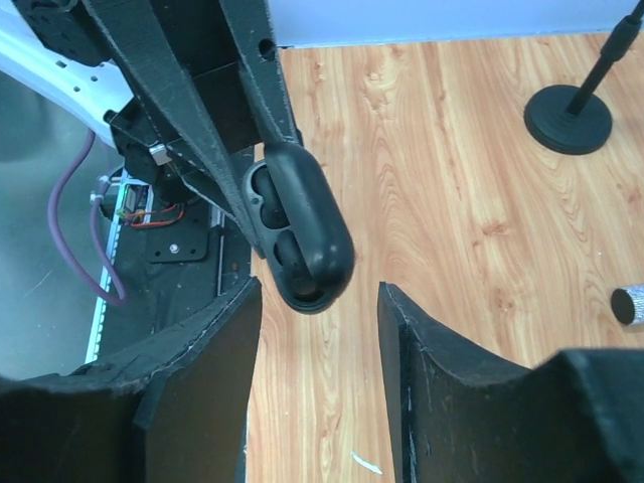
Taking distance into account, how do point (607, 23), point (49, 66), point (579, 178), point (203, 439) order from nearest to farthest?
point (203, 439) → point (49, 66) → point (579, 178) → point (607, 23)

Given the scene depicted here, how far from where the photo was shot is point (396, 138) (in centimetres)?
56.0

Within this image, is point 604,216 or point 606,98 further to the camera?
point 606,98

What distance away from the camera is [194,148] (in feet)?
0.599

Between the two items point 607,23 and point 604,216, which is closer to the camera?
point 604,216

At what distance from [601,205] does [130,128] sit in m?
0.524

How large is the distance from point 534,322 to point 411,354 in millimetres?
421

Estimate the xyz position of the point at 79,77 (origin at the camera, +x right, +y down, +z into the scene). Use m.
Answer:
(-0.222, -0.150, 0.399)

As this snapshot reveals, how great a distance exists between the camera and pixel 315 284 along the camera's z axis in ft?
0.514

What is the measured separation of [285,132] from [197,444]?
0.137 metres

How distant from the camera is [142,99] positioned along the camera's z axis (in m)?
0.199

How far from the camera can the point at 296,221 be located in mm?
155

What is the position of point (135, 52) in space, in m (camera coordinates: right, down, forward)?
(-0.073, -0.074, 0.170)

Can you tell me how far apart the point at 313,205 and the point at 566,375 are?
0.407ft

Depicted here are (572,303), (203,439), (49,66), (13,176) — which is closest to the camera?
(203,439)

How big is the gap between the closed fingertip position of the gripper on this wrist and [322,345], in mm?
310

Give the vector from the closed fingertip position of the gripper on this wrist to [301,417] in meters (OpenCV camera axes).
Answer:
(-0.018, 0.152, 0.267)

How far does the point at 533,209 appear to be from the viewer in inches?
19.89

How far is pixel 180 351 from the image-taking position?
0.281ft

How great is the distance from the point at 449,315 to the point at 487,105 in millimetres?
307

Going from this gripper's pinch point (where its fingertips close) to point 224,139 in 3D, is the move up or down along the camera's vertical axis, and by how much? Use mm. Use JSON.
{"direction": "up", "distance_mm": 72}

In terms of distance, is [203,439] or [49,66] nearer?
[203,439]

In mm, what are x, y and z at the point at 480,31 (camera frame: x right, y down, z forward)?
(254, -336, 677)

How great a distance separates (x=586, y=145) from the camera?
52.8 cm

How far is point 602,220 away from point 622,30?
8.07 inches

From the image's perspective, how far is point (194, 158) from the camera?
0.686 ft

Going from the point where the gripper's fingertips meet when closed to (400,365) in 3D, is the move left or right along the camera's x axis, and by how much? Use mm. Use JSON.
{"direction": "right", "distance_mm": 18}
